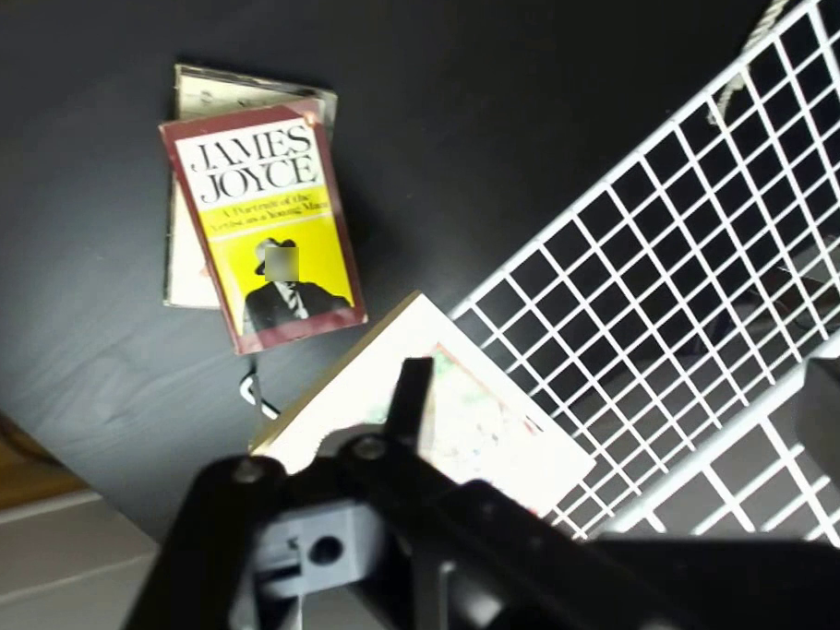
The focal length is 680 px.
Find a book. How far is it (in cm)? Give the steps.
Pixel: (248, 156)
Edge pixels: (239, 111), (289, 341)
Apparent size = sqrt((289 - 239)^2 + (341 - 111)^2) = 235 px
True size: about 17.8 cm
Distance = focal length * true size / apparent size = 680 * 17.8 / 235 = 51.5 cm
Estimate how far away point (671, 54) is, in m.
0.594
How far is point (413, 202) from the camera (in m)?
0.566
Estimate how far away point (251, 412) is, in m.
0.590
